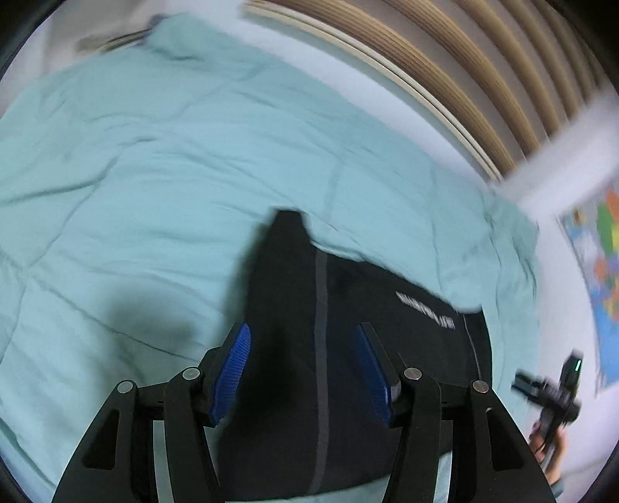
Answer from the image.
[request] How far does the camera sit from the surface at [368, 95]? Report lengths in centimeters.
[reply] 72.7 cm
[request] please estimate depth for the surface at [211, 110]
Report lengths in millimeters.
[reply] 344 mm
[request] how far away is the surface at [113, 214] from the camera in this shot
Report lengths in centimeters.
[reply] 20.2 cm
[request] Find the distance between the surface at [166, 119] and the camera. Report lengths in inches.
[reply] 11.2 in
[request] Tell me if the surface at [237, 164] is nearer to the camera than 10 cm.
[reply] no
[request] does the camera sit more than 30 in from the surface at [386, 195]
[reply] no
